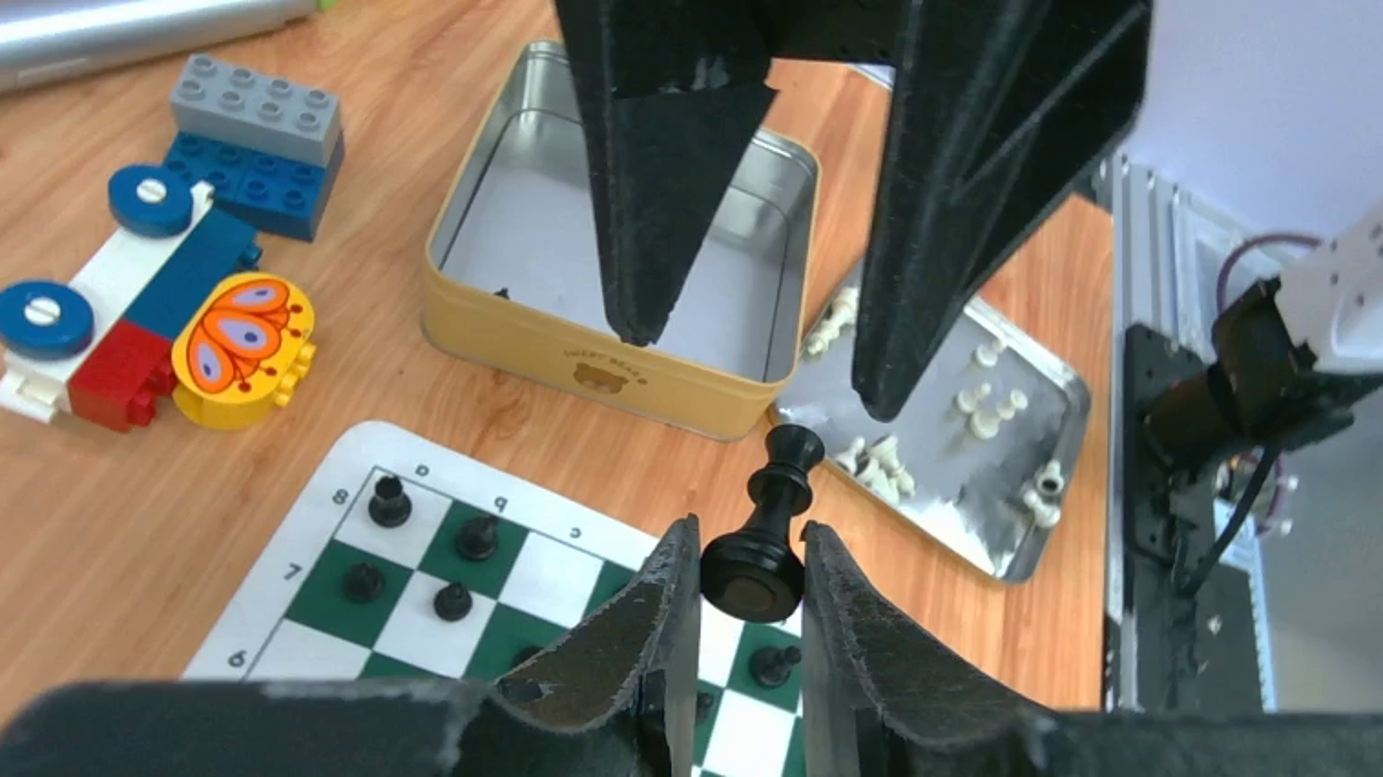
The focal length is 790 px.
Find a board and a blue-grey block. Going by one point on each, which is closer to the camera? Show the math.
Board: pixel (294, 630), depth ≈ 31.3 cm
Blue-grey block: pixel (267, 113), depth ≈ 36.3 cm
Depths: 31.3 < 36.3
Answer: board
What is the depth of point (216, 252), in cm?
32.7
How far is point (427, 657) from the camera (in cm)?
32.7
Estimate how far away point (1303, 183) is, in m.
0.709
